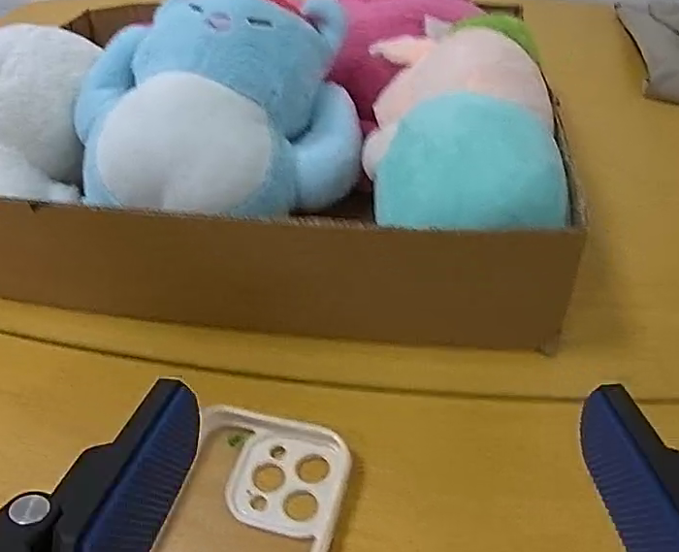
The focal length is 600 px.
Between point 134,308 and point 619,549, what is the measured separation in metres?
0.273

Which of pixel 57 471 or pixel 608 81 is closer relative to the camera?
pixel 57 471

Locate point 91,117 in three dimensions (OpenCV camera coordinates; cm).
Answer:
(-15.3, -9.3, 33.4)

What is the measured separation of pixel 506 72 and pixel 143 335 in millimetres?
248

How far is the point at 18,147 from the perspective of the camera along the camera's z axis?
1.095ft

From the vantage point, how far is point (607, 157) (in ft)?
1.490

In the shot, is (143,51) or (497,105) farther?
(143,51)

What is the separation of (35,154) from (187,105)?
0.122 metres

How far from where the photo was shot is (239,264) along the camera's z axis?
283 millimetres

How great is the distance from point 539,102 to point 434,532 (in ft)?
0.744

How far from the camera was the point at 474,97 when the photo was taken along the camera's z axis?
285 millimetres

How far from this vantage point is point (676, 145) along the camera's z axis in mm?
473

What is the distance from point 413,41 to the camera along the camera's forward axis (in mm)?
345

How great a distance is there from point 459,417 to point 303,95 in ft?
0.657

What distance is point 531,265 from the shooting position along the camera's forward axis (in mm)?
261

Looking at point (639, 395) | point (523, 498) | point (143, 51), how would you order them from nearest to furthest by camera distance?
point (523, 498), point (639, 395), point (143, 51)

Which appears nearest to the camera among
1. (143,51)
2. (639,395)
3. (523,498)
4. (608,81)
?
(523,498)

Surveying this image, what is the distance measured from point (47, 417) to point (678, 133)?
55.7cm

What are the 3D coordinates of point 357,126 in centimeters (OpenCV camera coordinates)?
(1.0, -9.1, 35.8)

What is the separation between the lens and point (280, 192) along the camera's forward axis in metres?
0.323

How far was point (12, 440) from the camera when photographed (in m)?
0.268

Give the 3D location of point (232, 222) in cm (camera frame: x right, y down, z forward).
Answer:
(-4.8, -2.3, 26.5)

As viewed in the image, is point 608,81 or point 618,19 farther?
point 618,19
